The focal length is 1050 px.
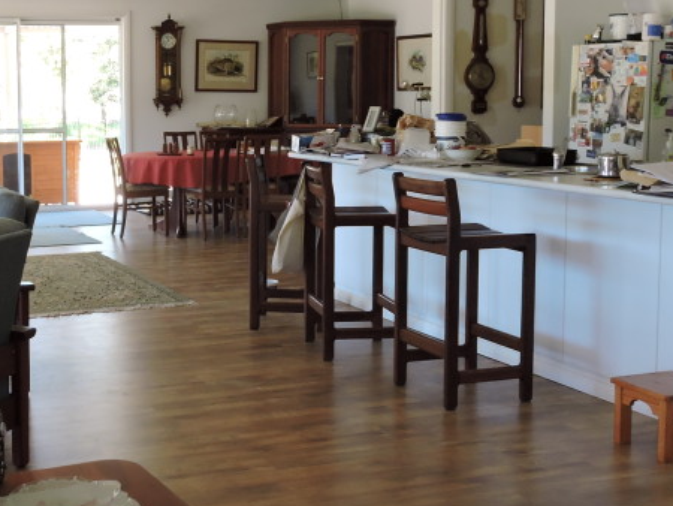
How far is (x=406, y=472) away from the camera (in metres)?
3.68

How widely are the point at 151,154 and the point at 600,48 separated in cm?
407

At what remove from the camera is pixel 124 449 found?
379 centimetres

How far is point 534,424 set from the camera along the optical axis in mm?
4269

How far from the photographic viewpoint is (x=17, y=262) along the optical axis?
131 inches

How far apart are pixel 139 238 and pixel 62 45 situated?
8.50ft

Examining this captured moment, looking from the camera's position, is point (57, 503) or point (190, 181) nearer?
point (57, 503)

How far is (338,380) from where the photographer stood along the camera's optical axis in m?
4.77

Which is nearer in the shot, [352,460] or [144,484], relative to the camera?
[144,484]

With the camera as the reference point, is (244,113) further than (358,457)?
Yes

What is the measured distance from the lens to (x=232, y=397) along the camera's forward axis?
446 cm

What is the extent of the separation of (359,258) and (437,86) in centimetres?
260

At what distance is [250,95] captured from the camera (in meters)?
11.2

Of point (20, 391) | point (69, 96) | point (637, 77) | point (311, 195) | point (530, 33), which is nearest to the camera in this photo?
point (20, 391)

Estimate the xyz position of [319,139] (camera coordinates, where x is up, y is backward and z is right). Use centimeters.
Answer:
(76, -711, -12)

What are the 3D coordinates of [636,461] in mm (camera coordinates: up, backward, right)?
(-714, -3890, 1012)

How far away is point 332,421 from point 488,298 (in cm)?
132

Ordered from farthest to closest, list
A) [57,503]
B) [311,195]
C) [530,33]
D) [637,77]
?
[530,33] → [637,77] → [311,195] → [57,503]

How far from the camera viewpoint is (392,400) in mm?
4505

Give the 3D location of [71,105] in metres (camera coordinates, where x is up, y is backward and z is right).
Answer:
(1.50, -10.43, -2.70)

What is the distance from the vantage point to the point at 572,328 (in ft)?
15.6

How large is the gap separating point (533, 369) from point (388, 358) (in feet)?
2.30

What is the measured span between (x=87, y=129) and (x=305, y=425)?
716 centimetres
